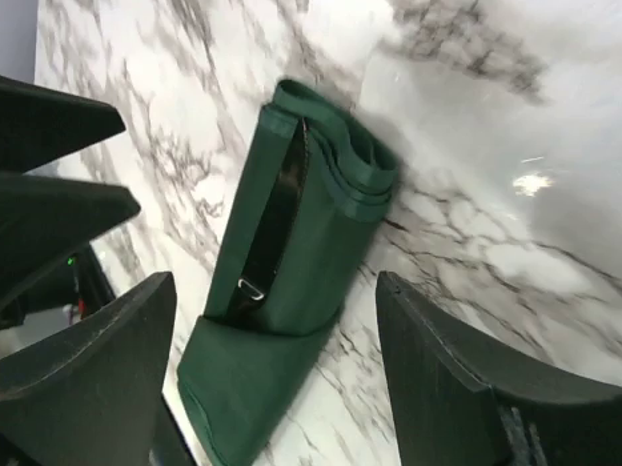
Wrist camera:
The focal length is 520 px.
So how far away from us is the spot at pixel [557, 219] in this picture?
approx. 6.8 inches
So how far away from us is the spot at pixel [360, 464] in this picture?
approx. 10.5 inches
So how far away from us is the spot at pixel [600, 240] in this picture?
approx. 6.4 inches
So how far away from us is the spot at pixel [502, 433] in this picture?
approx. 2.4 inches
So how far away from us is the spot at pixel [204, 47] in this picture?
approx. 12.3 inches
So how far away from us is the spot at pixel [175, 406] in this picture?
approx. 17.2 inches
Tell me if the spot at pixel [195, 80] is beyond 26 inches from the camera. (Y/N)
N
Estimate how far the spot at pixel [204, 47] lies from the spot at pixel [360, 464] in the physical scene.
approx. 9.9 inches
